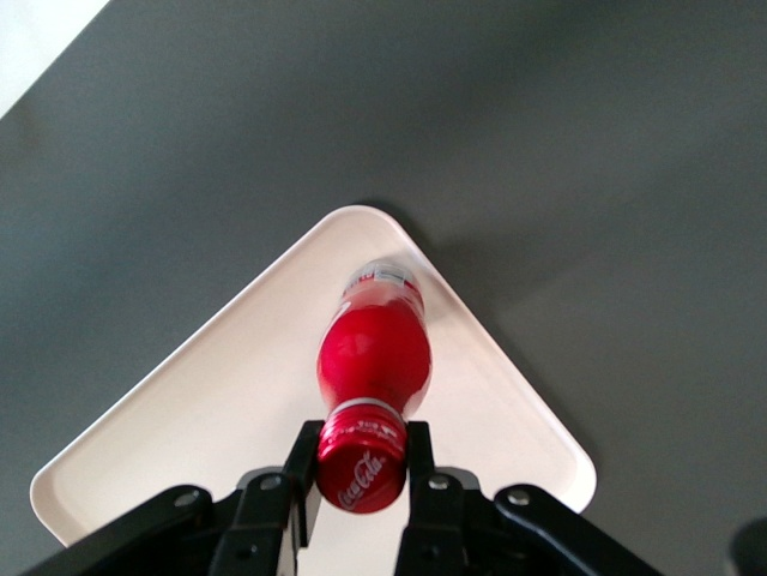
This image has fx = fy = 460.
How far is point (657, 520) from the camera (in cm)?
31.7
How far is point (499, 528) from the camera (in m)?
0.099
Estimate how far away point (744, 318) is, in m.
0.288
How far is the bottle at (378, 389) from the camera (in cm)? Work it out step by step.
Actual size ≈ 4.1 cm
Endpoints: (317, 374), (420, 399)
Apparent size = √((420 − 317)² + (399 − 374)²) = 106 px
Depth = focal length × actual size / apparent size = 460 × 4.1 / 106 = 17.8 cm
